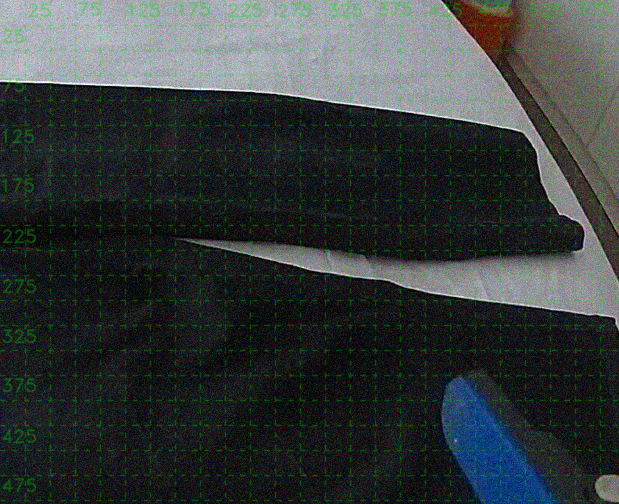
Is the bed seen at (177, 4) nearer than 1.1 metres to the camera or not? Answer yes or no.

yes

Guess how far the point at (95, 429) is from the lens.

0.271 metres

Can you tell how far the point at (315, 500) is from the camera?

0.268 metres

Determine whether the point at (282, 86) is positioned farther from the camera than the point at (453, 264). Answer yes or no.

yes

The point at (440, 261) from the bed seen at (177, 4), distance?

0.506 metres

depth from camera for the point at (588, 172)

1.387 metres

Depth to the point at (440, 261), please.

0.424 metres

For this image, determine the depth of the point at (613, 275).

0.464 metres

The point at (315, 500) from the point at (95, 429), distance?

0.126 metres

